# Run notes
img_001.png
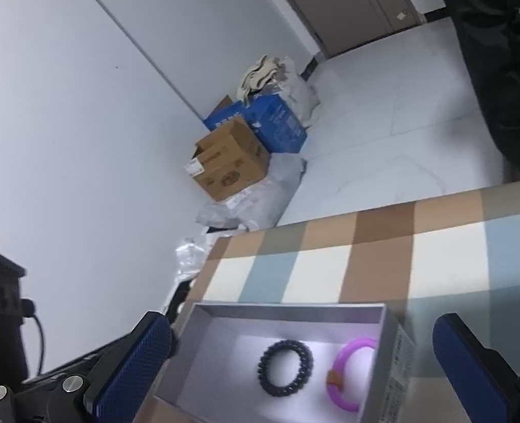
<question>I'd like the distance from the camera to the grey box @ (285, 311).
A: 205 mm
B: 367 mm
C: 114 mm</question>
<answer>A</answer>
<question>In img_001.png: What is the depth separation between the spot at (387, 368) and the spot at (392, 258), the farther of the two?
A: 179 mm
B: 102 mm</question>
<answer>B</answer>
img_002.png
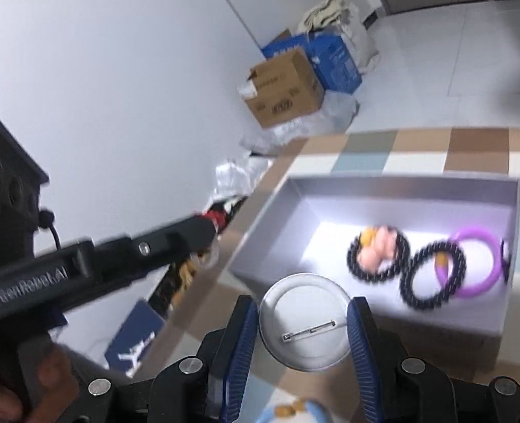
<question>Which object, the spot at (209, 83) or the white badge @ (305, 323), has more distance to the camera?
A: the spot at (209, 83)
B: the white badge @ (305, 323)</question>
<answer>A</answer>
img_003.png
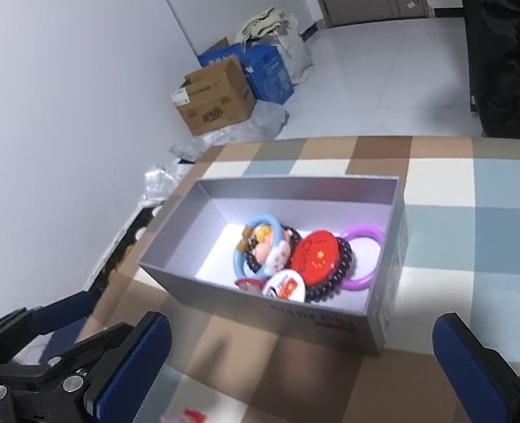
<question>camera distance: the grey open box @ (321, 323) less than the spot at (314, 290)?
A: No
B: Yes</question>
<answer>B</answer>
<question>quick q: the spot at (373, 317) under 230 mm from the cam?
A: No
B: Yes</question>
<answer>B</answer>
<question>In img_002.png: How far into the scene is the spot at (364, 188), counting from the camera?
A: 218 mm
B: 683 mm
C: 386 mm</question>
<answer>A</answer>
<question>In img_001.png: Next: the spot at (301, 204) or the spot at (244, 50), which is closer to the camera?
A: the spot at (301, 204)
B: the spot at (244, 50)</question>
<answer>A</answer>
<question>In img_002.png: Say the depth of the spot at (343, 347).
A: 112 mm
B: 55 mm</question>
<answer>A</answer>
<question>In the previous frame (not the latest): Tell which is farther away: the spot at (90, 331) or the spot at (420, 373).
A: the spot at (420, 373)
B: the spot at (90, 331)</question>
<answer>B</answer>
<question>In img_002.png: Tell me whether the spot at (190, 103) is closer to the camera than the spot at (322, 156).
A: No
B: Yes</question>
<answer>A</answer>
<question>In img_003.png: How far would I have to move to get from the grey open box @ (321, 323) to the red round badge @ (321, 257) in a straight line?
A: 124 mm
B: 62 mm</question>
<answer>B</answer>
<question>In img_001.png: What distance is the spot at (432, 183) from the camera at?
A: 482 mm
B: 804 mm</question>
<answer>B</answer>
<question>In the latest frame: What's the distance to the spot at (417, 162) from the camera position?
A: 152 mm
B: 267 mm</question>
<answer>B</answer>
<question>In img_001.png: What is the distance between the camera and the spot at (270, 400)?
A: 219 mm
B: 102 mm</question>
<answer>A</answer>
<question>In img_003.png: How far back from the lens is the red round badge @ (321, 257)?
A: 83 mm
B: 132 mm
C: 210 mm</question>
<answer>C</answer>
